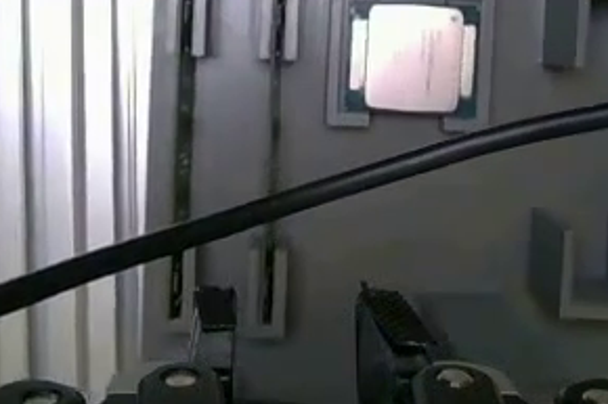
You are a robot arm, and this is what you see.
Teleop here, how wide is the square silver processor chip so I can set the jaws? 0.039 metres.
In this picture, how far from the camera is the square silver processor chip? 0.327 metres.
